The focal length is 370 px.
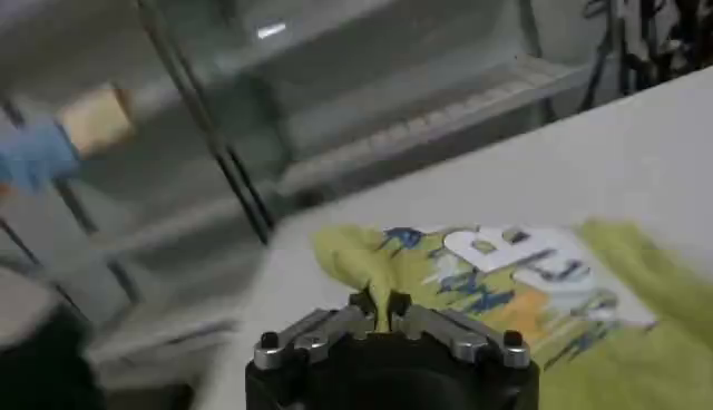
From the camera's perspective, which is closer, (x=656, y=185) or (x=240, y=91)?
(x=656, y=185)

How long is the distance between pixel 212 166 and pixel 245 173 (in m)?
0.484

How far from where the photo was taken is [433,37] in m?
1.229

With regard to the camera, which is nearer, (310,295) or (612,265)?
(612,265)

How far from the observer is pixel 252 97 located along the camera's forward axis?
47.03 inches

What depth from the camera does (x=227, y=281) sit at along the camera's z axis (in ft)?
4.778

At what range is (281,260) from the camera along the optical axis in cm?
51.4

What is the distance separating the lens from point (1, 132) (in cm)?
138.4

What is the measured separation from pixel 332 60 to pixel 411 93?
0.977ft

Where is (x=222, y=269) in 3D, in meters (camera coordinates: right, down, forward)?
(-0.567, 0.249, 1.537)

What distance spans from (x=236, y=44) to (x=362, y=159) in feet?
1.997

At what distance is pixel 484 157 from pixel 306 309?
0.343 m

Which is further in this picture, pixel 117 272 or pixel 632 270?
pixel 117 272

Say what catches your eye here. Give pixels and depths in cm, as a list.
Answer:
- lime cloth (624,333): 22.8 cm

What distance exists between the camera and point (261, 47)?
0.924m

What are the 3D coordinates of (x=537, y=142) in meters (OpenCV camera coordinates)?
(0.257, -0.097, 0.524)

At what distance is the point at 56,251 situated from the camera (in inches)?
61.60

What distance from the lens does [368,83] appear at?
1292mm
